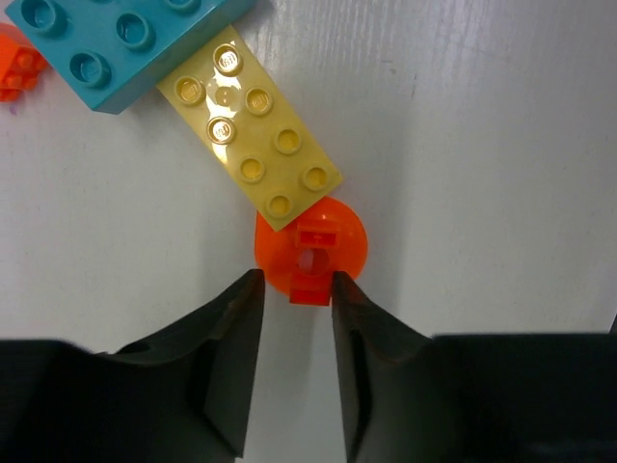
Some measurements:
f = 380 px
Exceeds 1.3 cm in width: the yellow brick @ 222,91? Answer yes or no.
yes
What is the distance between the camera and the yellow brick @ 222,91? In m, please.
0.124
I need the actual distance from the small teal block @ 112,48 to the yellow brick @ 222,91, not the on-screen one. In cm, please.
3.3
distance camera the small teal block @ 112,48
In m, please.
0.102
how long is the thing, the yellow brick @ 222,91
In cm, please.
6.2
